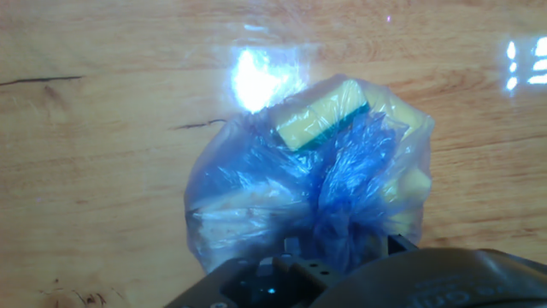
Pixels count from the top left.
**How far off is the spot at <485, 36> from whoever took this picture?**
40.0cm

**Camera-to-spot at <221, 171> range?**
30.7cm

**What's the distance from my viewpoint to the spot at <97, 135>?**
39.3cm

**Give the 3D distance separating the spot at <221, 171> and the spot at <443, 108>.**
24.3cm

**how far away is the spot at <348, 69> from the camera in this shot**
39.7cm

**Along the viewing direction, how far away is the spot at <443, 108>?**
40.1cm

